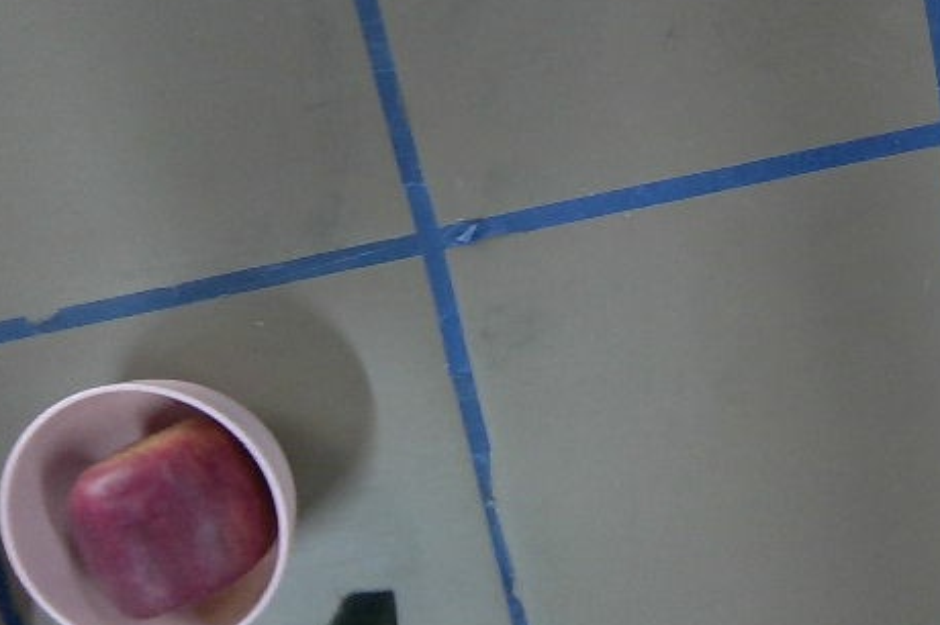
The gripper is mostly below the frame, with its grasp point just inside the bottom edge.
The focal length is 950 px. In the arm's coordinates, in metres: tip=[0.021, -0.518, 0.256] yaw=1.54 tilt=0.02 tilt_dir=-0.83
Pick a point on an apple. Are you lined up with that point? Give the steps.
Apple: pixel (170, 519)
Going straight down, the gripper lands at: (652, 325)
Error right in the picture ~ -0.194 m
Error up in the picture ~ -0.063 m
Picture right, in the arm's axes = (cos(yaw), sin(yaw)) = (cos(1.54), sin(1.54)) = (0.031, 1.000)
Picture up, in the arm's axes = (-sin(yaw), cos(yaw)) = (-1.000, 0.031)
Move = error right * picture right + error up * picture up = -0.194 * (0.031, 1.000) + (-0.063) * (-1.000, 0.031) = (0.057, -0.196) m
New position = tip + move = (0.021, -0.518) + (0.057, -0.196) = (0.078, -0.714) m
Distance to move = sqrt(0.057**2 + (-0.196)**2) = 0.204 m
Lined up (within 0.02 m)? 0.204 >= 0.02, so no
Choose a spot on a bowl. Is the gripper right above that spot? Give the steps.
Bowl: pixel (35, 489)
Going straight down, the gripper lands at: (652, 325)
Error right in the picture ~ -0.266 m
Error up in the picture ~ -0.060 m
Picture right, in the arm's axes = (cos(yaw), sin(yaw)) = (cos(1.54), sin(1.54)) = (0.031, 1.000)
Picture up, in the arm's axes = (-sin(yaw), cos(yaw)) = (-1.000, 0.031)
Move = error right * picture right + error up * picture up = -0.266 * (0.031, 1.000) + (-0.060) * (-1.000, 0.031) = (0.052, -0.268) m
New position = tip + move = (0.021, -0.518) + (0.052, -0.268) = (0.073, -0.786) m
Distance to move = sqrt(0.052**2 + (-0.268)**2) = 0.273 m
Lined up (within 0.02 m)? 0.273 >= 0.02, so no
